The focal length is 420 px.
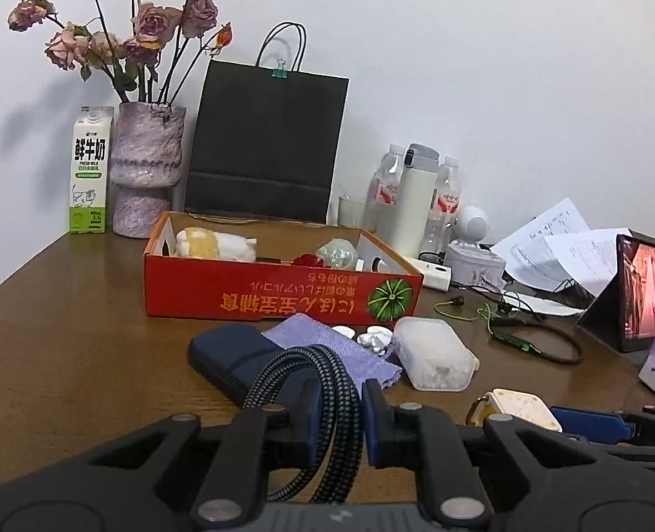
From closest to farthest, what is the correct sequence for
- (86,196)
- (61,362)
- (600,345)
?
(61,362)
(600,345)
(86,196)

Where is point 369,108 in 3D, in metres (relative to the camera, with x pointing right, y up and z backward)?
(0.084, 0.324, -0.805)

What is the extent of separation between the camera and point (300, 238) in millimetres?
677

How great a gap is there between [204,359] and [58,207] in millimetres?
646

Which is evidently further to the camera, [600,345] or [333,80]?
[333,80]

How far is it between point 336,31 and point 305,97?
197 mm

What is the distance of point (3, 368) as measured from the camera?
0.282 metres

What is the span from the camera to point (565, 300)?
74.2 cm

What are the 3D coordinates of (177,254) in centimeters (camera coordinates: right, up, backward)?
(-19.8, 1.6, -52.4)

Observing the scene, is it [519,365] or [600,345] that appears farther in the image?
[600,345]

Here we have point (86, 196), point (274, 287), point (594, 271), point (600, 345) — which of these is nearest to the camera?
point (274, 287)

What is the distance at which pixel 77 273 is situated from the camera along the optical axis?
0.507m

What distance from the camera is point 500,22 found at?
2.553 feet

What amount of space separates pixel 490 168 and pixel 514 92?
198 millimetres

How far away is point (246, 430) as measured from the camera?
8.6 cm

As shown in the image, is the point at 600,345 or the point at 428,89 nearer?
the point at 600,345

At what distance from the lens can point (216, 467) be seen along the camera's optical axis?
0.070m

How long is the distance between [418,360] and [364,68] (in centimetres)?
63.0

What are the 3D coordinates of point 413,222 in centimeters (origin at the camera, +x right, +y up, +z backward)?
(15.6, 8.0, -74.3)

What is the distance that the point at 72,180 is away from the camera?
63.7cm

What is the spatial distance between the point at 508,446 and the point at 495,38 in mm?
969

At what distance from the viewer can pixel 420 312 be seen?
578 mm

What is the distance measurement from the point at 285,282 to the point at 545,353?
34.9 cm
